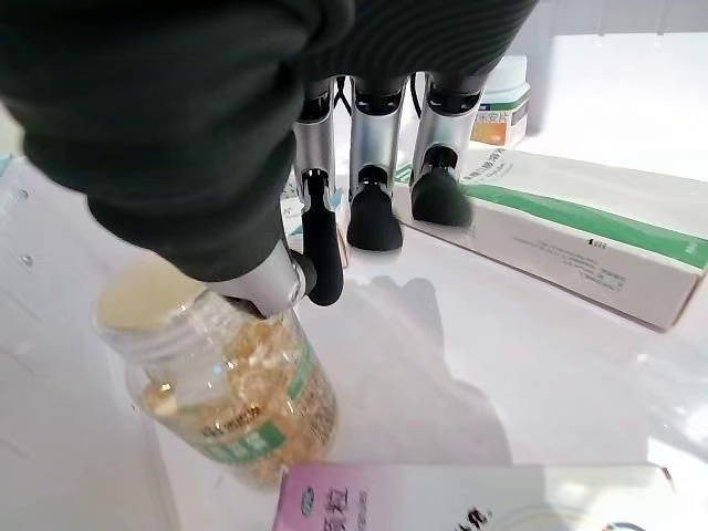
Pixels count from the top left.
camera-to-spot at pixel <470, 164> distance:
24.2cm
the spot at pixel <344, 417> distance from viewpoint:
15.9cm
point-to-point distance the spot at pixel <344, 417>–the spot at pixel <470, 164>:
18.7cm
